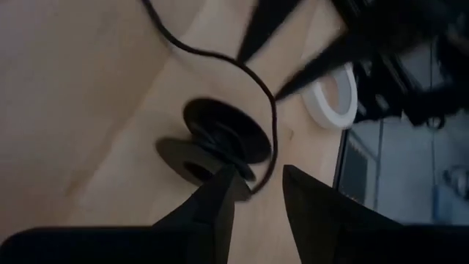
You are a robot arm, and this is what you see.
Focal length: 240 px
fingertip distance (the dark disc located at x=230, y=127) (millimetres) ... 49
